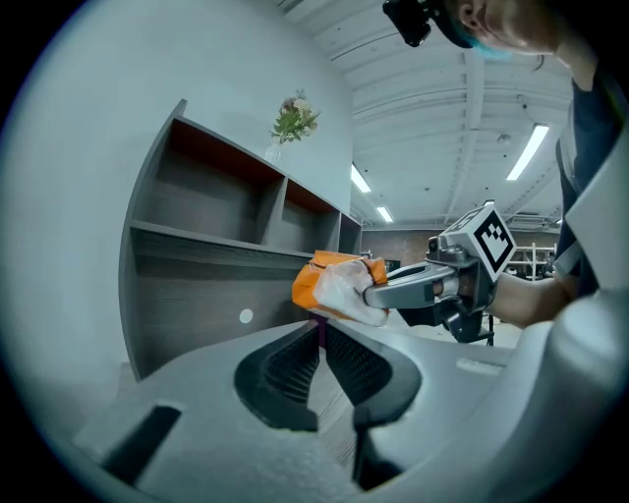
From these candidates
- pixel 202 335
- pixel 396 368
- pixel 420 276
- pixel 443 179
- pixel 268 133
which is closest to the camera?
pixel 396 368

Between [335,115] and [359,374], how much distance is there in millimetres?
1314

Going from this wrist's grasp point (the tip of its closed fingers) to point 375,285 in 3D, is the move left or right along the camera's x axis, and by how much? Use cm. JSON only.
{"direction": "right", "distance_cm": 6.3}

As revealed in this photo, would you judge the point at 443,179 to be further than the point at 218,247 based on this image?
Yes

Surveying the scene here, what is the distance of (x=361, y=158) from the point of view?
238.5 centimetres

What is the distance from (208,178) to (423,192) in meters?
4.034

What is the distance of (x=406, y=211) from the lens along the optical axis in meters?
4.100

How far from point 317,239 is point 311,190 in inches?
10.13

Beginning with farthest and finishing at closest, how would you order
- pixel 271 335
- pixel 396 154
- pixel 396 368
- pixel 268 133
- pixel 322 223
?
pixel 396 154 → pixel 322 223 → pixel 268 133 → pixel 271 335 → pixel 396 368

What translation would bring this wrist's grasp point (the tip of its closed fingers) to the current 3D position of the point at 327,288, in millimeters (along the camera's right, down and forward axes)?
(4, -12, 50)

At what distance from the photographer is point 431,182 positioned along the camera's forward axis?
2.527 meters

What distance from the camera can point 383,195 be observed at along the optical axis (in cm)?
352.5

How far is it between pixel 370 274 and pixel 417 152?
2.903 meters

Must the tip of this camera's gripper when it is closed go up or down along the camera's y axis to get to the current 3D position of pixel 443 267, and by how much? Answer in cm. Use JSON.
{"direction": "up", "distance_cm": 3.4}

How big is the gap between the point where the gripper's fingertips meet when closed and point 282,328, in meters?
0.035

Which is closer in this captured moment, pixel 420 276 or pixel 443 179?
pixel 420 276

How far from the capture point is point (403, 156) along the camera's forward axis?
210.4 centimetres

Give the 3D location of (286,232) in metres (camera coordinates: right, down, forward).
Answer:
(-0.119, -0.072, 0.570)

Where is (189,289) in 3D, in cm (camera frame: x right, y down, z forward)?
(-32.8, 9.9, 30.6)

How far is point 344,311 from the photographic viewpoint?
0.158m

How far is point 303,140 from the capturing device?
61.5cm

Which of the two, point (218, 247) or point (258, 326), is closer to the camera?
point (218, 247)

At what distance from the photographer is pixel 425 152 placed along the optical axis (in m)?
1.869

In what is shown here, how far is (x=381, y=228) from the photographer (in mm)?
4906

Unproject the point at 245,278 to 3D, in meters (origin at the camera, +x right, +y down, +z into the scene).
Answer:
(-0.226, 0.087, 0.436)

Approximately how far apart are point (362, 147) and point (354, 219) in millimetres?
2148

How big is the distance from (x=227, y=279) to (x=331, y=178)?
0.752 m
